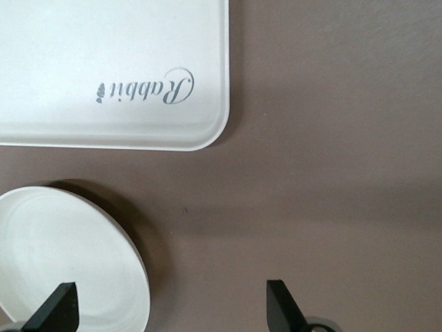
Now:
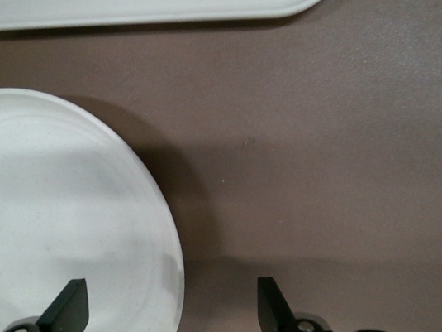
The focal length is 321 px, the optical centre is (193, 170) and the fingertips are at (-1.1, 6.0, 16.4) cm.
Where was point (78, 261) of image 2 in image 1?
[91, 274]
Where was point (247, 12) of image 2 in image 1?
[170, 148]
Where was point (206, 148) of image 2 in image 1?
[159, 212]
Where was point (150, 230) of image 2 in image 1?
[131, 260]
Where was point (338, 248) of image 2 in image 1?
[240, 271]
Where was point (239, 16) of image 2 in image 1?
[166, 150]
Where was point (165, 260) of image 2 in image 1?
[141, 277]
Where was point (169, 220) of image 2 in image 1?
[139, 256]
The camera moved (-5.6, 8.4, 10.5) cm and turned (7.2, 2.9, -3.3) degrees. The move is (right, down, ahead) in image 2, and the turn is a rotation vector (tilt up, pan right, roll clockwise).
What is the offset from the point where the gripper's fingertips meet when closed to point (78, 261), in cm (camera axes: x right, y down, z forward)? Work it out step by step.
In image 1: (91, 274)
Lens distortion: small
Without the rotation = (91, 274) rotated by (-7.2, -2.9, 3.3) degrees = (60, 316)
Disparity in y = 316 - 261 = 55 px
Pixels from centre = 316 - 170 = 146 px
Depth = (focal length · move down - pixels from centre · move ahead) / disparity = (321 · 8.4 - 146 · 10.5) / 55 = (2696.4 - 1533) / 55 = 1163.4 / 55 = 21.2 cm
Right of the camera = (x - centre x) · depth / focal length = (78 - 193) · 21.2 / 321 = -7.6 cm
Down from the camera = (y - centre y) · depth / focal length = (261 - 170) · 21.2 / 321 = 6.0 cm
From the fingertips = (right, down, depth) - fingertips = (-7.6, 6.0, 21.2) - (-1.1, 6.0, 16.4) = (-6.5, 0.0, 4.8) cm
Between the fingers? no
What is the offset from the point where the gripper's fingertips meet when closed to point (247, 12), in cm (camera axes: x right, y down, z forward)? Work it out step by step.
In image 1: (170, 148)
Lens distortion: small
Without the rotation = (170, 148) rotated by (-7.2, -2.9, 3.3) degrees = (154, 187)
Disparity in y = 187 - 12 = 175 px
Pixels from centre = 187 - 170 = 17 px
Depth = (focal length · move down - pixels from centre · move ahead) / disparity = (321 · 8.4 - 17 · 10.5) / 175 = (2696.4 - 178.5) / 175 = 2517.9 / 175 = 14.4 cm
Right of the camera = (x - centre x) · depth / focal length = (247 - 193) · 14.4 / 321 = 2.4 cm
Down from the camera = (y - centre y) · depth / focal length = (12 - 170) · 14.4 / 321 = -7.1 cm
From the fingertips = (right, down, depth) - fingertips = (2.4, -7.1, 14.4) - (-1.1, 6.0, 16.4) = (3.5, -13.1, -2.0) cm
Between the fingers? no
